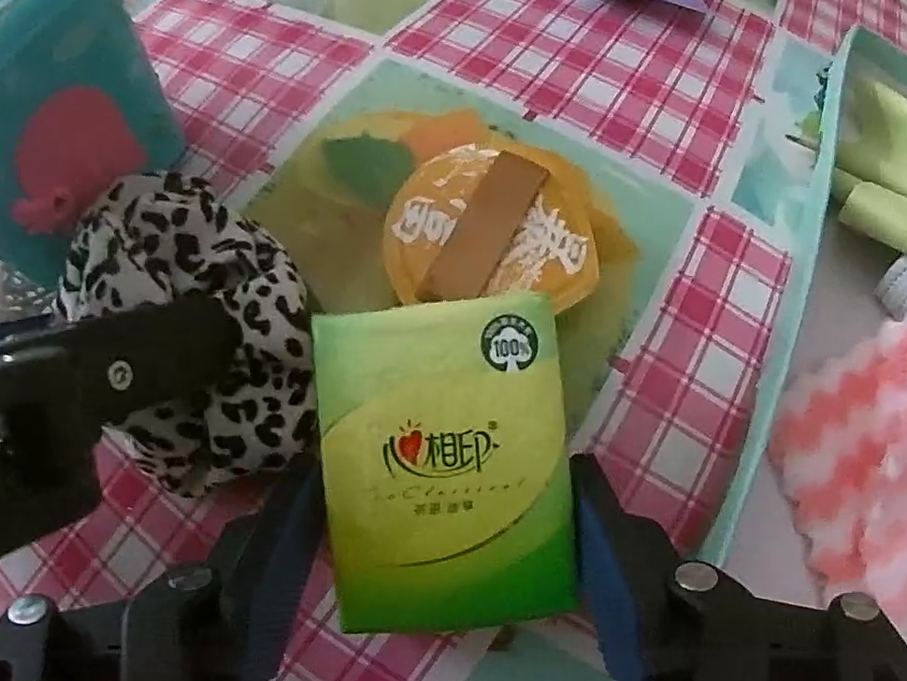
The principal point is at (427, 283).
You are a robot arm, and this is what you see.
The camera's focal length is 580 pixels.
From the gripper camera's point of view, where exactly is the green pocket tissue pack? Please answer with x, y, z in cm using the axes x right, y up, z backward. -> (0.2, -2.7, -10.0)
